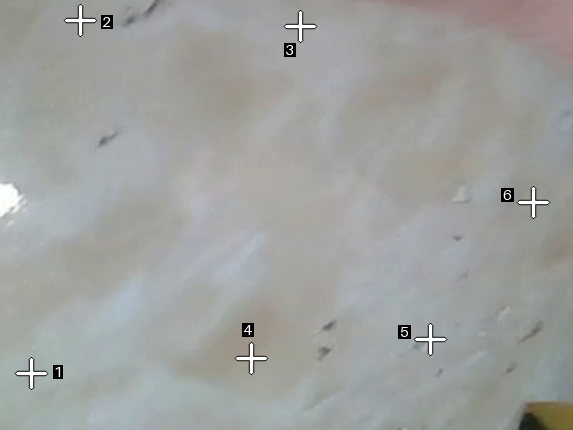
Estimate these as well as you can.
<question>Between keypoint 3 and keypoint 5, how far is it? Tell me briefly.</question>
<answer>As the crow flies, keypoint 5 to keypoint 3 is 139 millimeters.</answer>
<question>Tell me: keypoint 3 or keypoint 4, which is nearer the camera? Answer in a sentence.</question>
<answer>Measured from the camera, the closer of keypoint 3 and keypoint 4 is keypoint 3.</answer>
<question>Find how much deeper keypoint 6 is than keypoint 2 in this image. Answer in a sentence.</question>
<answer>The camera's distance to keypoint 6 is greater than its distance to keypoint 2 by 150 millimeters.</answer>
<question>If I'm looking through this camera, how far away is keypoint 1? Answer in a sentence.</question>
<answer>Relative to the camera, keypoint 1 sits at a depth of 145 millimeters.</answer>
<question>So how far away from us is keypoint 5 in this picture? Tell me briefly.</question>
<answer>The camera depth at keypoint 5 is 262 millimeters.</answer>
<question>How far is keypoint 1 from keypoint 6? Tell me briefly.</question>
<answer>As the crow flies, keypoint 1 to keypoint 6 is 174 millimeters.</answer>
